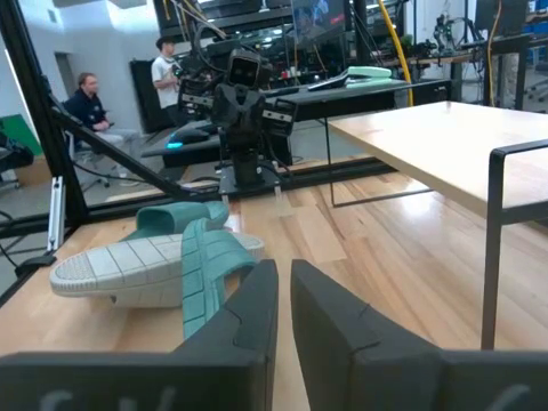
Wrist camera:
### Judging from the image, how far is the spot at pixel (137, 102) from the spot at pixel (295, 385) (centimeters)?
560.5cm

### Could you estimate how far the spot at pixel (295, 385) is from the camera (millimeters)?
299mm

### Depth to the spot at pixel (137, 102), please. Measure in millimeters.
5263mm

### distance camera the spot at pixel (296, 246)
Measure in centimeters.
53.0cm

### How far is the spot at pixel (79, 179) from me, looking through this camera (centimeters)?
72.8cm

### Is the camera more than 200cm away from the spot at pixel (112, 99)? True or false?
true

